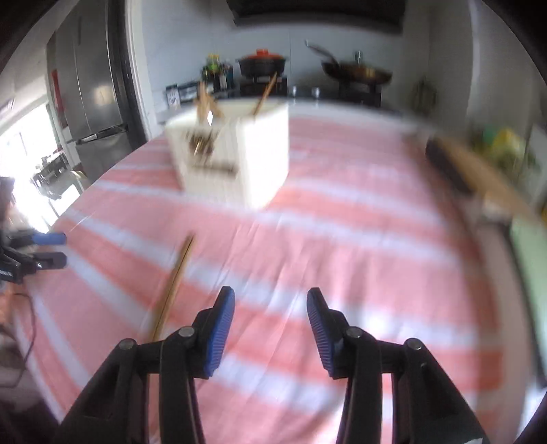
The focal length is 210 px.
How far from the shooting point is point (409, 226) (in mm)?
244

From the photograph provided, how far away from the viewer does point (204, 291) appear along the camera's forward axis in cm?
20.0

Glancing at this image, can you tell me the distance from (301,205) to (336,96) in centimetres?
70.1

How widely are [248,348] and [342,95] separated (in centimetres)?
88.9

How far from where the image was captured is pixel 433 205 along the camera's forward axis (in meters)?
0.28

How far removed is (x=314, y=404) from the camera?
12.1 centimetres

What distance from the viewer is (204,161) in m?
0.26

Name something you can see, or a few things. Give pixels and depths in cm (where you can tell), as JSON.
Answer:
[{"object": "fridge", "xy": [93, 96]}, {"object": "wok", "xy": [355, 70], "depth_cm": 54.6}, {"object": "wooden cutting board", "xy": [478, 171]}, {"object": "red-lidded pot", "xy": [261, 63], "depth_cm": 66.8}]

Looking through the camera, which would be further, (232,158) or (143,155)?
(143,155)

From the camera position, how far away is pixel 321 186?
1.018 ft

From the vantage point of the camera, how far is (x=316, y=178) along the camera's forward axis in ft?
1.07

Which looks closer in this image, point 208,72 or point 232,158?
point 232,158

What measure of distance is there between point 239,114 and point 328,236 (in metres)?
0.25

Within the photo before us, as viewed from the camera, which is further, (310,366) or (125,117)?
(125,117)

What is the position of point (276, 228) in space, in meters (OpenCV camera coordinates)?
(0.009, -0.009, 0.257)

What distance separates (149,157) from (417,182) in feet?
2.05

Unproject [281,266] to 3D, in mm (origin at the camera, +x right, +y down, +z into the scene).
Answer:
(12, 32, 218)

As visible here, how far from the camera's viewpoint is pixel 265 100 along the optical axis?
285mm
